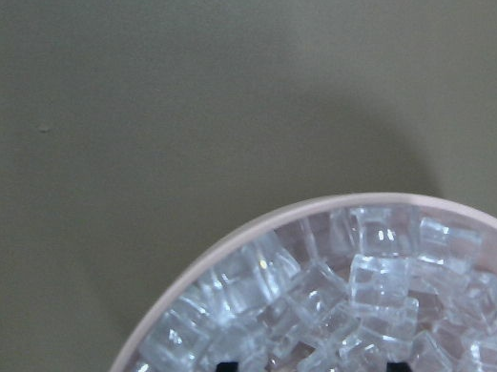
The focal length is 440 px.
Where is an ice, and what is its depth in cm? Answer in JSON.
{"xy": [448, 247], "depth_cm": 19.9}
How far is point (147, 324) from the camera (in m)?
0.17
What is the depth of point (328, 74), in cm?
24.6
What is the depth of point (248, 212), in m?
0.24
